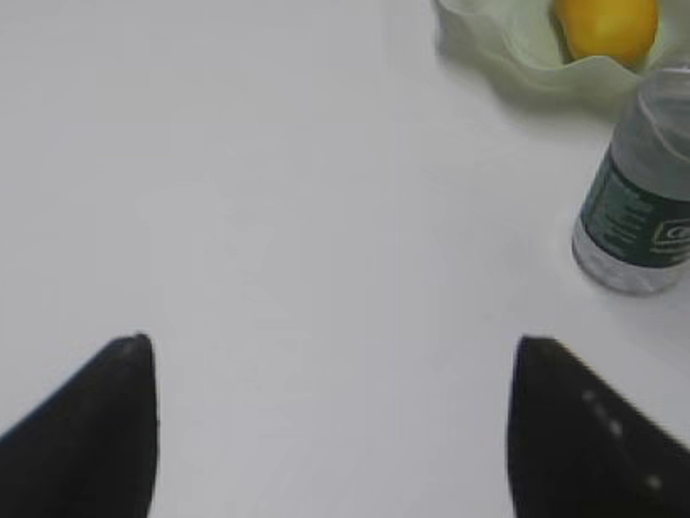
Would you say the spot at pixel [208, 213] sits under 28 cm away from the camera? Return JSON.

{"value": false}

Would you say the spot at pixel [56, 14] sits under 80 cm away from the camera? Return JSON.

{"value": true}

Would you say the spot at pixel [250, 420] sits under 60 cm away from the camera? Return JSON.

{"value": true}

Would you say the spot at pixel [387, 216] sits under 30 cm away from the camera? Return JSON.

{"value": false}

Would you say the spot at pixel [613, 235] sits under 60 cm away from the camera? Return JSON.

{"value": true}

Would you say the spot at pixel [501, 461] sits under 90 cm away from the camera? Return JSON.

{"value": true}

